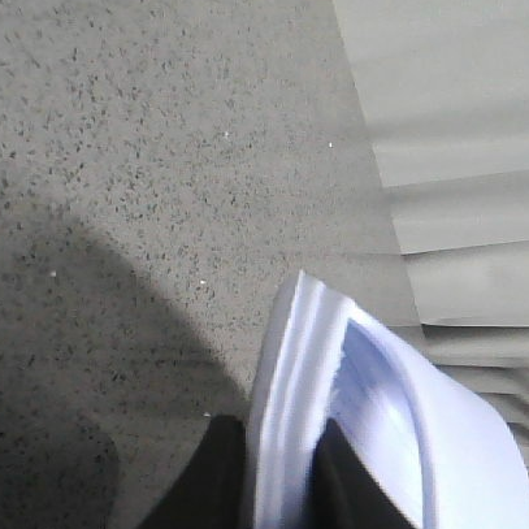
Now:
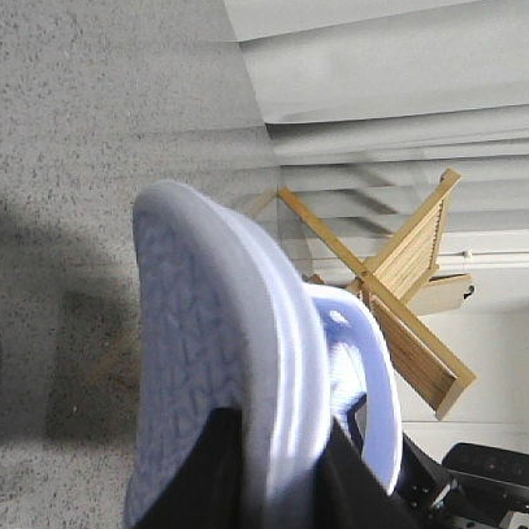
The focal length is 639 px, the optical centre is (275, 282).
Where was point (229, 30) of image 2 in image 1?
[395, 246]
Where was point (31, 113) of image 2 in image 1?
[244, 336]
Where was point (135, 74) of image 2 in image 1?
hidden
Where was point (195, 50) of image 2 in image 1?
[368, 267]
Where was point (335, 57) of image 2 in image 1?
[497, 271]
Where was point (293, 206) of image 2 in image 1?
hidden
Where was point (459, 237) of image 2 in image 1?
out of view
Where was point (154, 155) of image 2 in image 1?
hidden
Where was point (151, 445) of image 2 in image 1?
out of view
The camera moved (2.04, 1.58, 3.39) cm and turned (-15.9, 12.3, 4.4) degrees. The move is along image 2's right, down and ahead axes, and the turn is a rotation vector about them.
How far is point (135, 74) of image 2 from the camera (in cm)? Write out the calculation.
In image 1: hidden, so can't triangulate
Depth by eye ~ 42.3 cm
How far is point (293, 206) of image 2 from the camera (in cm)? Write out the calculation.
In image 1: hidden, so can't triangulate
Depth by eye ~ 101.9 cm
